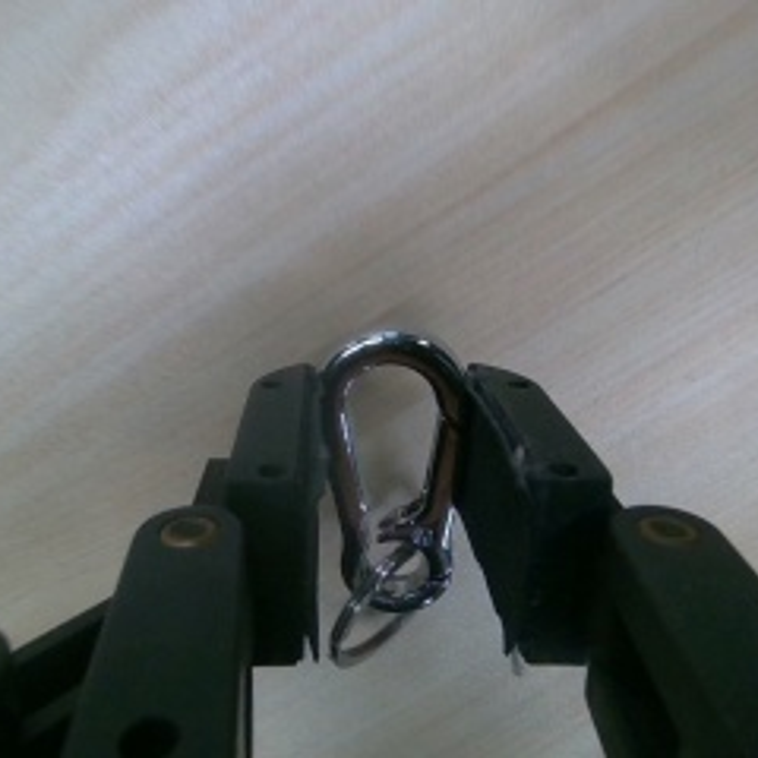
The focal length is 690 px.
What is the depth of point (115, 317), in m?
0.12
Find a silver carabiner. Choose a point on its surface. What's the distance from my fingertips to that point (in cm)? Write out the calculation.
Where the fingertips would meet: at (384, 424), depth ≈ 11.4 cm
Silver carabiner: at (415, 529), depth ≈ 9.5 cm
Ahead = object depth - fingertip depth = 9.5 - 11.4 = -1.9 cm
Right of the fingertips ≈ 0.3 cm
Down from the fingertips ≈ 1.3 cm
Straight-line distance = sqrt(ahead^2 + right^2 + down^2) = sqrt((-1.9)^2 + 0.3^2 + 1.3^2) = 2.3 cm
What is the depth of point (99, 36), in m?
0.11
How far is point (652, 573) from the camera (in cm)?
6.4
